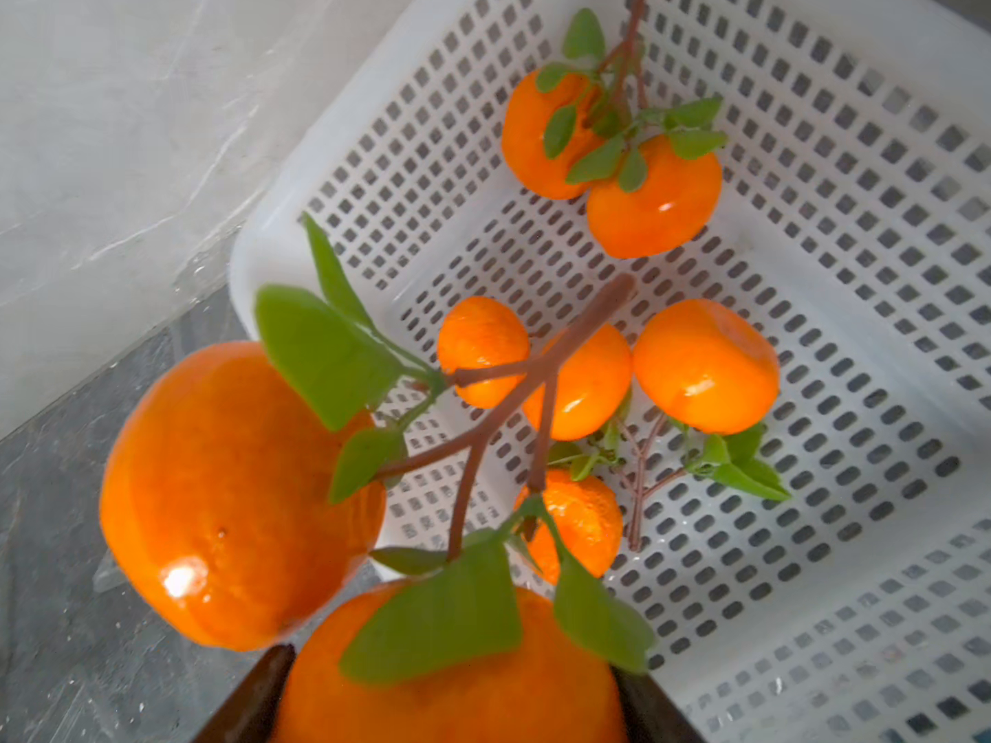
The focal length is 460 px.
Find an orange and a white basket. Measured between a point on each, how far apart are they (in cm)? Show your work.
Orange: pixel (232, 544), depth ≈ 8.0 cm
White basket: pixel (869, 618), depth ≈ 20.2 cm
Difference across the image ≈ 23.0 cm
Depth difference = 20.2 − 8.0 = 12.2 cm
Distance = √(difference across the image² + depth difference²) = √(23.0² + 12.2²) = 26.0 cm
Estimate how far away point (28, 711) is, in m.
0.439
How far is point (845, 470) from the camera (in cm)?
22.5
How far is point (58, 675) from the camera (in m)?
0.427
